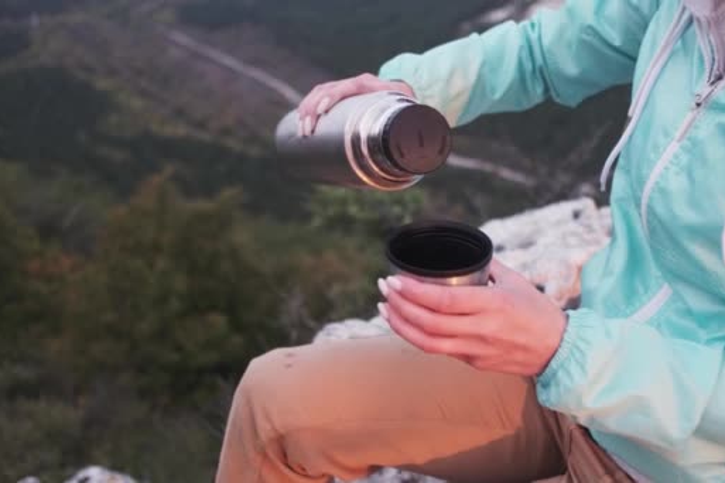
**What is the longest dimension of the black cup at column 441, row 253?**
3.1 in.

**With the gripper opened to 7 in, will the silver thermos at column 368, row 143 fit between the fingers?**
Yes.

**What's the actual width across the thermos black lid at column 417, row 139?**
2.2 in.

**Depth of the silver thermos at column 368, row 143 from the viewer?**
39.1 in.

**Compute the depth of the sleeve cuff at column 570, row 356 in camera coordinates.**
34.4 in.

